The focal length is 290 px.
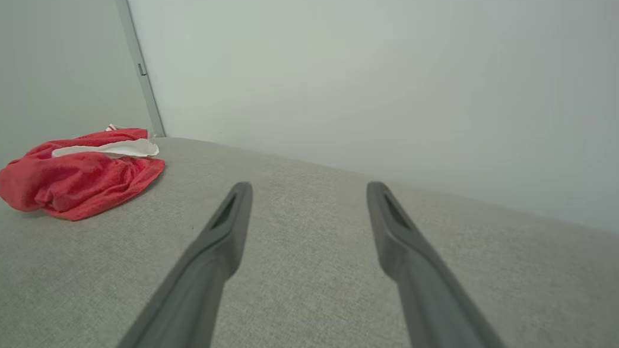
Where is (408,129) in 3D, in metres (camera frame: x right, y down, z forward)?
(0.188, -0.086, 0.554)

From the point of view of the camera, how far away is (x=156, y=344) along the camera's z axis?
57 millimetres

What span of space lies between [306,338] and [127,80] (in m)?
0.938

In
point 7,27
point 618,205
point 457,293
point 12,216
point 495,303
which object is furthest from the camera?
point 7,27

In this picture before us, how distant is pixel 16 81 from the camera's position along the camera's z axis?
0.635m

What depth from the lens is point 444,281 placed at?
0.068 m

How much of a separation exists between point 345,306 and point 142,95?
3.104 ft

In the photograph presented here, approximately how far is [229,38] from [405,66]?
41.7 centimetres

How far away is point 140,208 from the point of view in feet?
1.132

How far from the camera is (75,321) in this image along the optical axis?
21.2cm

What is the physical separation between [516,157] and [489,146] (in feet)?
0.146

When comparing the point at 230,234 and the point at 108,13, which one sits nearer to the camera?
the point at 230,234

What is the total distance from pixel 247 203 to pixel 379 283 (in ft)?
0.570

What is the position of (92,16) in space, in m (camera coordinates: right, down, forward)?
(-0.577, -0.419, 0.736)

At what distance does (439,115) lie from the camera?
0.517 metres

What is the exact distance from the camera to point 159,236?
0.294 meters

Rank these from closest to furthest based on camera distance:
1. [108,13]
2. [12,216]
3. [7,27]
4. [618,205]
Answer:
[12,216] → [618,205] → [7,27] → [108,13]

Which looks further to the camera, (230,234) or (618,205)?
(618,205)

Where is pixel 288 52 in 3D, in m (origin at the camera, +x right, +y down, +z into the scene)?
(-0.045, -0.261, 0.618)

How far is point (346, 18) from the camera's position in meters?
0.529

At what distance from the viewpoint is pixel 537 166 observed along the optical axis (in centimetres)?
47.0

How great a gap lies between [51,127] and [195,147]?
48.4cm

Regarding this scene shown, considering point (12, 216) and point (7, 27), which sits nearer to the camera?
point (12, 216)
